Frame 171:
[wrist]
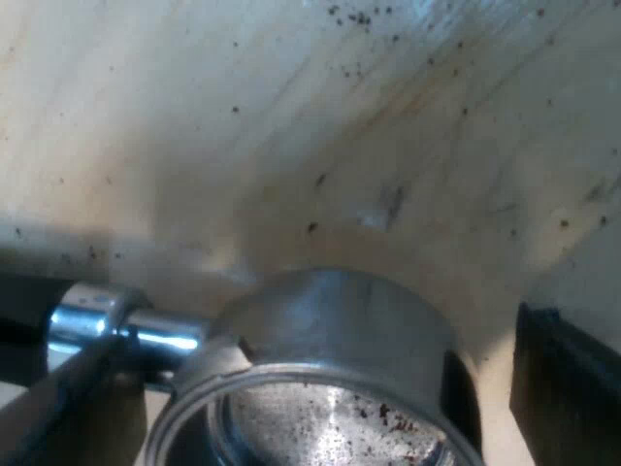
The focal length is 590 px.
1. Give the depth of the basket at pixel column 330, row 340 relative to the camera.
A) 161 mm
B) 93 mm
B)
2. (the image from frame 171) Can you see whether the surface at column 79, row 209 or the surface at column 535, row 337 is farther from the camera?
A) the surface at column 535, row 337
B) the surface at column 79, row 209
B)
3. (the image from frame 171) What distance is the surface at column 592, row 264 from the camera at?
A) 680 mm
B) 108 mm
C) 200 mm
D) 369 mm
B)
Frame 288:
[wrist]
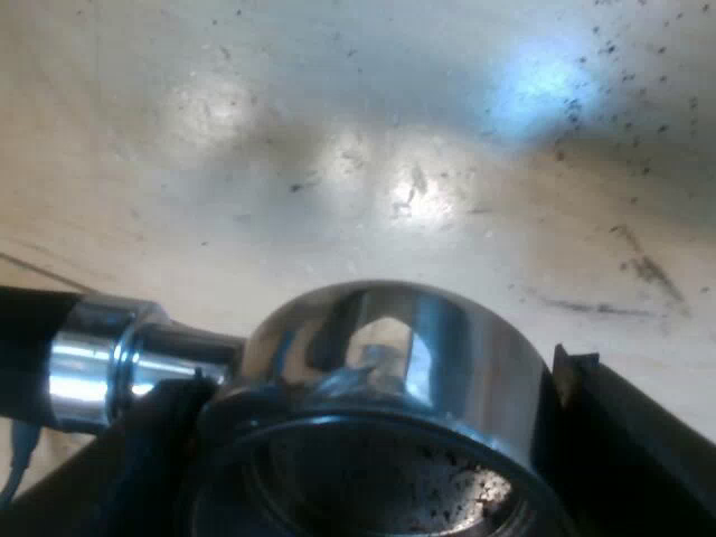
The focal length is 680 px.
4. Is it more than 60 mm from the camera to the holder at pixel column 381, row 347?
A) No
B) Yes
B)
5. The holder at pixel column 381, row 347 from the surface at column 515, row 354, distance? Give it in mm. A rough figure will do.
23 mm
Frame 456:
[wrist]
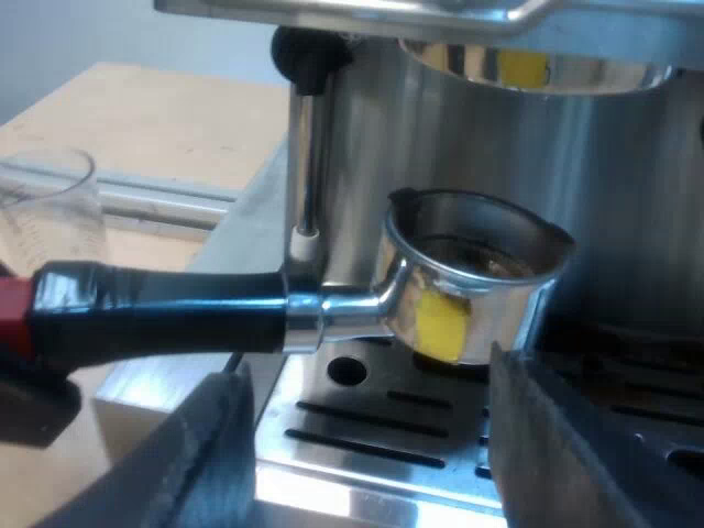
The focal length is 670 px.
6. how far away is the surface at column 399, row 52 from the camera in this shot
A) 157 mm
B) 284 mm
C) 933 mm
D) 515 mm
B)
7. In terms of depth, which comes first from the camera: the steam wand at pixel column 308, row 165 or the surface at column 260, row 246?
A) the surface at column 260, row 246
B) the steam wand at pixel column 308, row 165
B)
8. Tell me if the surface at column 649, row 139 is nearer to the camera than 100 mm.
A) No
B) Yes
A)
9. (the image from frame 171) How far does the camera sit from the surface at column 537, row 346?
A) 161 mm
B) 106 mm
B)
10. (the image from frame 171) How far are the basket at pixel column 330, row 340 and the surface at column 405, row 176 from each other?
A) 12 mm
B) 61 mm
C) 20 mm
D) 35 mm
D)
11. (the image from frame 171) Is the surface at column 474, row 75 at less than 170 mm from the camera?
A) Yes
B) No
A)
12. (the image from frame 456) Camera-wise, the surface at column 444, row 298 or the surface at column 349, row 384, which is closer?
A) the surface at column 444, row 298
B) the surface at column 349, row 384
A)
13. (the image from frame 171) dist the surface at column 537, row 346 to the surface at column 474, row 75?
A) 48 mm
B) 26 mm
A)
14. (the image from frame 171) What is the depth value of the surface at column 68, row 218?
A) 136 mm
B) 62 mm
A)
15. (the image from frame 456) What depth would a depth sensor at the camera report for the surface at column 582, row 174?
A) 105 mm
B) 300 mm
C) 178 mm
B)
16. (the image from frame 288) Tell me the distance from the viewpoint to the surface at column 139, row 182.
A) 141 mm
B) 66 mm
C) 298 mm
C)
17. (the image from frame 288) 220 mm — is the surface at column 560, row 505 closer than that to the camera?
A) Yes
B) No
A)
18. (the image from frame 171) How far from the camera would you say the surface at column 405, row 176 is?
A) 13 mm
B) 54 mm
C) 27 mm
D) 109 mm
D)
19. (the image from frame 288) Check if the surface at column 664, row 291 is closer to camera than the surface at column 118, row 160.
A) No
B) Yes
B)
